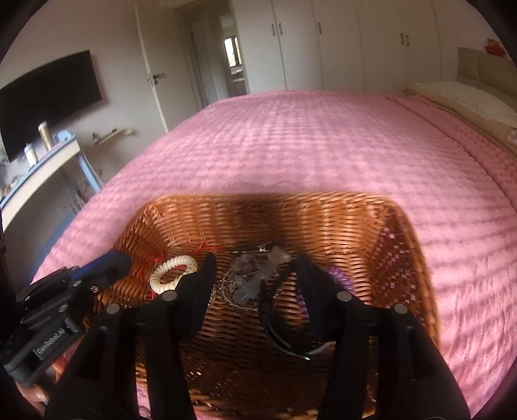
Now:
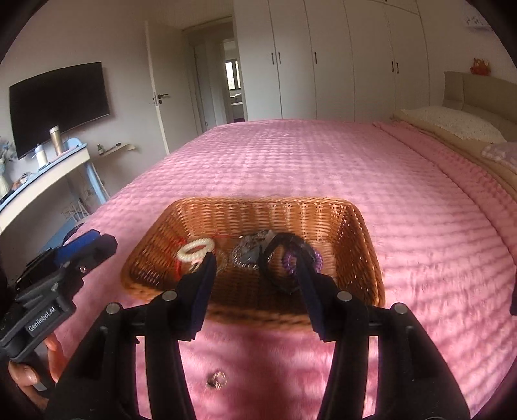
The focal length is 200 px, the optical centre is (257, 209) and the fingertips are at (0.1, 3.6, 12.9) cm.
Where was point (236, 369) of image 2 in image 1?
out of view
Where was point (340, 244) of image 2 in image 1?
[377, 260]
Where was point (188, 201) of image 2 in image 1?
[165, 201]
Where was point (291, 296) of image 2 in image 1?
[309, 362]
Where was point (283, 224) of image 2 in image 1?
[297, 233]
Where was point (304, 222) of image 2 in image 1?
[327, 229]
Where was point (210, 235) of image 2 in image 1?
[195, 247]
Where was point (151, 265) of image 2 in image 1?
[118, 296]
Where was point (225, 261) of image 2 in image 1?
[213, 293]
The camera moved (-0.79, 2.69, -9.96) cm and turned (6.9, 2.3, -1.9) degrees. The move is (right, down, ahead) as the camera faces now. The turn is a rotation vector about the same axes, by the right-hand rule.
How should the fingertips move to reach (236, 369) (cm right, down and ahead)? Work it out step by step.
Match in image 1: out of view, so can't triangulate
Estimated depth ≈ 15.2 cm
Right of the camera ≈ -2.2 cm
Down from the camera ≈ 16.1 cm
From the fingertips = (right, down, depth) − fingertips = (-2.2, 16.1, 15.2) − (0.1, 3.6, 12.9) = (-2.3, 12.5, 2.3) cm
Between the fingers? no
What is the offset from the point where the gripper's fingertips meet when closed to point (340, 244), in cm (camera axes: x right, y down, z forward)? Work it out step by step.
Match in image 1: (377, 260)
Lens distortion: too large to triangulate
Estimated depth ≈ 26.4 cm
Right of the camera ≈ 11.8 cm
Down from the camera ≈ 4.9 cm
From the fingertips = (right, down, depth) − fingertips = (11.8, 4.9, 26.4) − (0.1, 3.6, 12.9) = (11.7, 1.3, 13.5) cm
Between the fingers? no
